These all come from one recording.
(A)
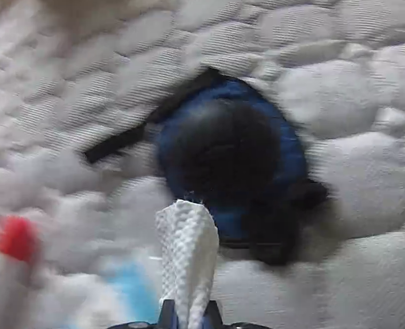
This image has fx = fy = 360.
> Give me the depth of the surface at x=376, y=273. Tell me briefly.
It's 180 millimeters away.
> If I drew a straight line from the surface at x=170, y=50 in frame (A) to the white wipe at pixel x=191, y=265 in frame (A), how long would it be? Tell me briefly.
Looks like 248 millimeters.
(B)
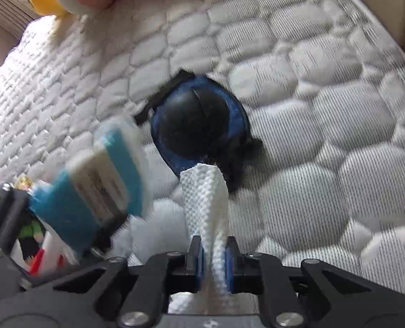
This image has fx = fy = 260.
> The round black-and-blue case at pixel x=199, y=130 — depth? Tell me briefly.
About 242 millimeters from the camera.
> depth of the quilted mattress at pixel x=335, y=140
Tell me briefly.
The quilted mattress at pixel x=335, y=140 sits about 203 millimeters away.
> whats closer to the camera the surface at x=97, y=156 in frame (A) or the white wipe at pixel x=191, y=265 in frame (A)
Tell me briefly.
The white wipe at pixel x=191, y=265 in frame (A) is closer.
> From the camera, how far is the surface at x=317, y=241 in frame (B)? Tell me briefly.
The depth is 184 millimeters.
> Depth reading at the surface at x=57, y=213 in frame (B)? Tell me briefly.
It's 176 millimeters away.
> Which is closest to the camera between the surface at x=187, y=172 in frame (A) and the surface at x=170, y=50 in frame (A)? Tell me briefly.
The surface at x=187, y=172 in frame (A) is the nearer one.
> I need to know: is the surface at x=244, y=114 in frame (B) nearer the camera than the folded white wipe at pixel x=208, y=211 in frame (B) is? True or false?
false
